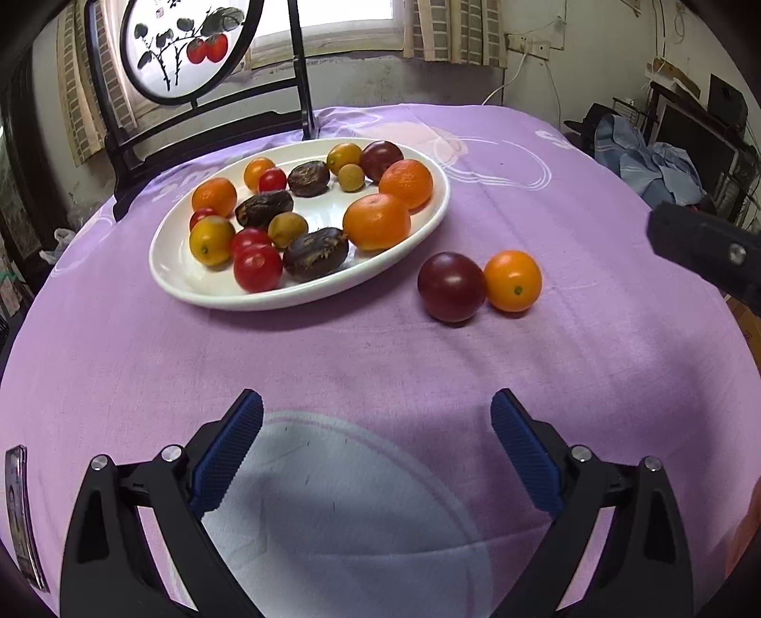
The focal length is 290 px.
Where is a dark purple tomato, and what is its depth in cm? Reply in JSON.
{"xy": [450, 282], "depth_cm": 14.5}
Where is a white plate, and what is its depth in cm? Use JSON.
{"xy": [175, 269], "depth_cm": 18.6}
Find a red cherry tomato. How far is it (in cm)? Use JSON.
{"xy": [257, 266], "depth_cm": 15.5}
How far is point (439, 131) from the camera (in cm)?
34.2
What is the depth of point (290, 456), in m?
0.123
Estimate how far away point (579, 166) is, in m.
0.290
